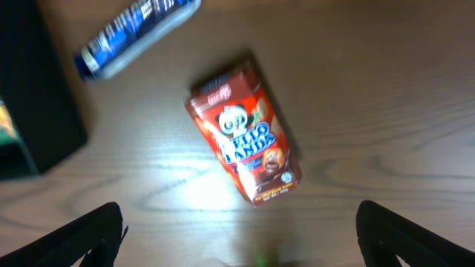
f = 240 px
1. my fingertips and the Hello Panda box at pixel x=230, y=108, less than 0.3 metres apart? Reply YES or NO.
YES
